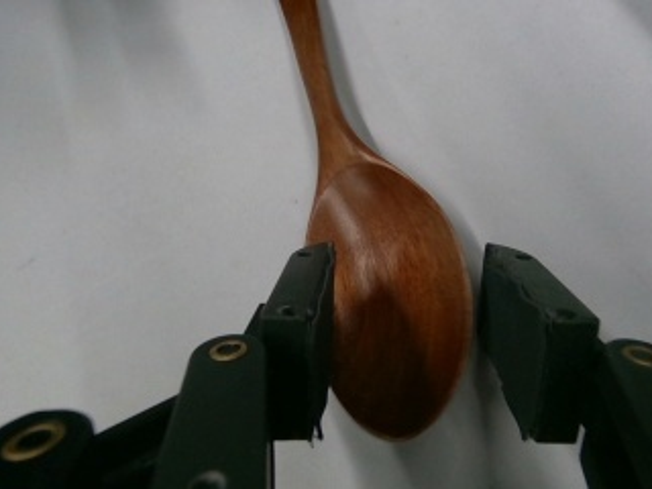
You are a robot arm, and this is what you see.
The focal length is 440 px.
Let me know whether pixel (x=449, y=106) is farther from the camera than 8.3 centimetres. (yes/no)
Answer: Yes.
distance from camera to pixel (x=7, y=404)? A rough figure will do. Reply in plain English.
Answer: I'd estimate 13 centimetres.
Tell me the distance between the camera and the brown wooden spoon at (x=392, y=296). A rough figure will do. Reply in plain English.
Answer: About 9 centimetres.
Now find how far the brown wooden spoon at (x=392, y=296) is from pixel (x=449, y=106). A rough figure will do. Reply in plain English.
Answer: Best guess: 7 centimetres.
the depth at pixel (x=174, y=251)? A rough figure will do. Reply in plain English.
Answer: Its depth is about 14 centimetres.
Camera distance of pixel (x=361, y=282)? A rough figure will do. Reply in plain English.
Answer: Roughly 9 centimetres from the viewpoint.
